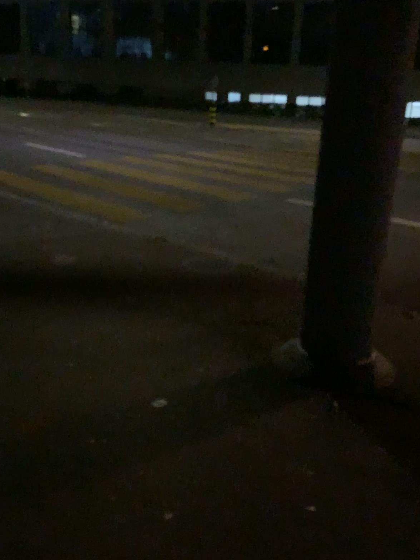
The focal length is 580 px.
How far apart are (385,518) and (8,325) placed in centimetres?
257

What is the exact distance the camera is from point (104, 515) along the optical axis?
2.07 m

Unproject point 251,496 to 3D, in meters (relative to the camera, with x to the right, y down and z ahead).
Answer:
(0.16, 0.82, 2.20)

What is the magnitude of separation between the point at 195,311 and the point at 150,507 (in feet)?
6.58

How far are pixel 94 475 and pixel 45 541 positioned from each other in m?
0.37

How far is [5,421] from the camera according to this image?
2623 mm

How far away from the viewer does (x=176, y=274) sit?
4.81m

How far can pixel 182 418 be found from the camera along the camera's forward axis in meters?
2.71

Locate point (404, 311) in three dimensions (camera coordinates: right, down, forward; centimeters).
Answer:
(146, 24, 433)

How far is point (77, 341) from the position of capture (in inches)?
138

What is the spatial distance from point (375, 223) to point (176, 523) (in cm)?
168

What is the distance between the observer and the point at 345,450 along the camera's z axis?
2.49 m

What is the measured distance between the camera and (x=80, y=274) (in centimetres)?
472

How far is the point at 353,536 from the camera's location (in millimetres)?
2008

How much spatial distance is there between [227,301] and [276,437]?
69.6 inches

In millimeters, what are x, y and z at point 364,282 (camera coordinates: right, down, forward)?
(795, 12, 2970)

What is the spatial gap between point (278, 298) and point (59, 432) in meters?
2.23

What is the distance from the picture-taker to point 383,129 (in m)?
2.69
